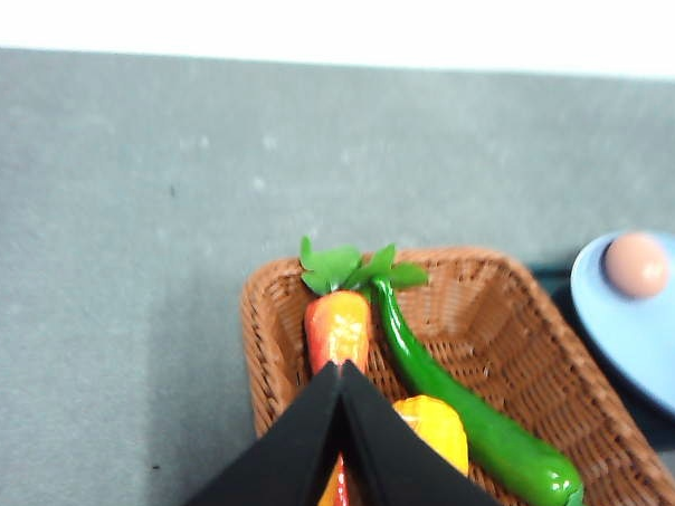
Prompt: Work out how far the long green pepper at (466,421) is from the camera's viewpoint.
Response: 29.2 cm

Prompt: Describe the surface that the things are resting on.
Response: A plain grey surface

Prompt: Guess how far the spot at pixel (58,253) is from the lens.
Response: 39.4 cm

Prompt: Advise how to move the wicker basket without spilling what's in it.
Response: Lift it slowly, keeping it level

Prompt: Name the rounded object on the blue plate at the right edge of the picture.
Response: A brown egg

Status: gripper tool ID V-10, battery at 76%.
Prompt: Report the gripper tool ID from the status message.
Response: The gripper tool ID is V-10.

